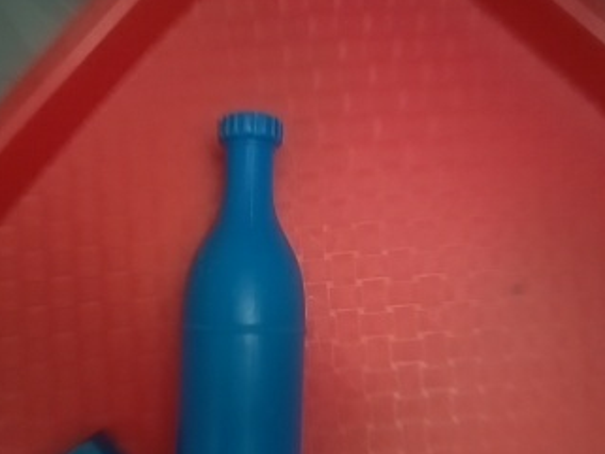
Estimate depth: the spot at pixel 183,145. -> approximately 205 millimetres
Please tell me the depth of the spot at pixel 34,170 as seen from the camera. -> approximately 199 millimetres
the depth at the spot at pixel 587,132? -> approximately 214 millimetres
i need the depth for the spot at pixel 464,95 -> approximately 214 millimetres
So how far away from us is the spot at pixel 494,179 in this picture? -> approximately 209 millimetres
